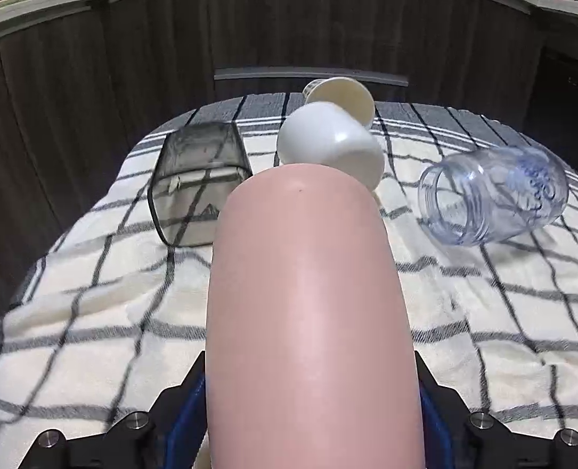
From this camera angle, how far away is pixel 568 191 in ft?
0.611

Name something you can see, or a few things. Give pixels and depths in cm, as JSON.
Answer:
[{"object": "tall pink cup", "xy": [312, 327], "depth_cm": 7.9}, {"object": "white cup", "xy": [334, 141], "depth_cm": 20.7}, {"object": "smoky square container", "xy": [198, 178], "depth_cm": 17.8}, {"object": "cream paper cup", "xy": [344, 96], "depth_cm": 30.5}]

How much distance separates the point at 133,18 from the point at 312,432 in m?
1.159

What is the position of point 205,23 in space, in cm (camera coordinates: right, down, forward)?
(-25.5, -63.6, 81.0)

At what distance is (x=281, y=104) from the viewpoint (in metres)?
0.441

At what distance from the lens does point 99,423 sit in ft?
0.385

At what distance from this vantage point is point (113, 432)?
0.204ft

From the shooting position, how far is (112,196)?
0.272 metres

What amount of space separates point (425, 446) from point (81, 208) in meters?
1.087

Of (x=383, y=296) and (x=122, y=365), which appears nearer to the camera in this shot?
(x=383, y=296)

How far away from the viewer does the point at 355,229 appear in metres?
0.102

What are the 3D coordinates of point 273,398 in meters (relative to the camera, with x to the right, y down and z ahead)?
(-0.004, 0.038, 0.070)

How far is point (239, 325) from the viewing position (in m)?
0.086

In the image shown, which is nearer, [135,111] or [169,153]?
[169,153]

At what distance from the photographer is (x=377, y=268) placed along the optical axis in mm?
96

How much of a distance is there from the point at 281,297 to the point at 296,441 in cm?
3.7

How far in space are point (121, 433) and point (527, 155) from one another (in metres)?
0.266

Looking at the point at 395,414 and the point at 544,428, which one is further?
the point at 544,428
